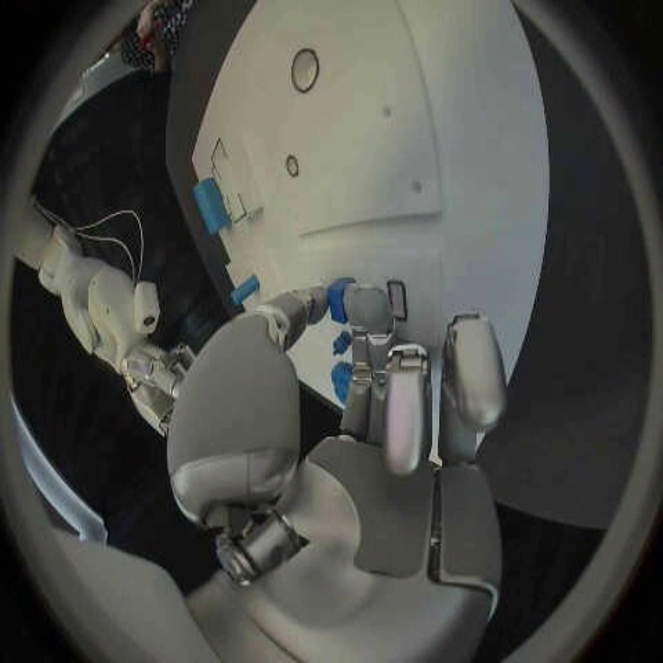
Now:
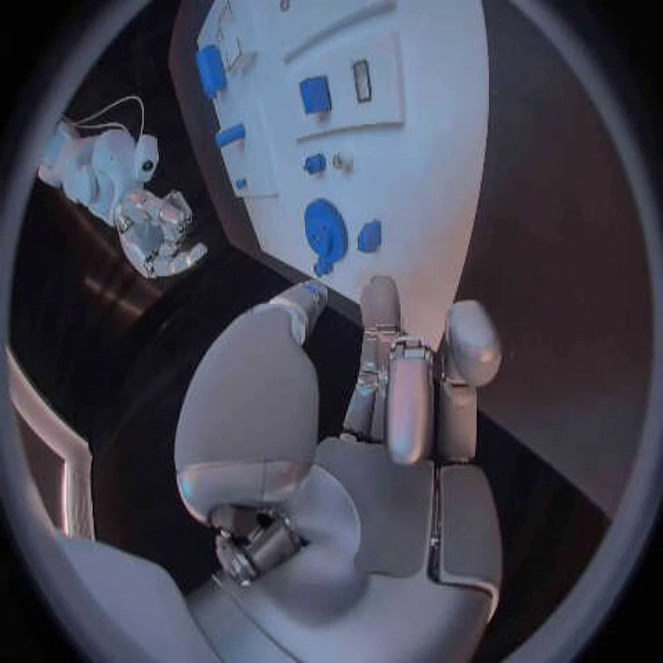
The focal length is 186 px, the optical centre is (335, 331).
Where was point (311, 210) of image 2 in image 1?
[340, 375]
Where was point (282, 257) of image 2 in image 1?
[304, 381]
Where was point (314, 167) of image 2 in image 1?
[343, 350]
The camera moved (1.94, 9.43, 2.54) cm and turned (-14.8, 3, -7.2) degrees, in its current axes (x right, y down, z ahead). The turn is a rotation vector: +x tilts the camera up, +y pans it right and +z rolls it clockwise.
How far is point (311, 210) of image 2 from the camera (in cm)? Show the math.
In image 1: (340, 375)
Lens distortion: too large to triangulate
Estimated depth ≈ 19.3 cm
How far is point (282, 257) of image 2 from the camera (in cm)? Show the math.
In image 1: (304, 381)
Lens distortion: too large to triangulate
Estimated depth ≈ 35.6 cm
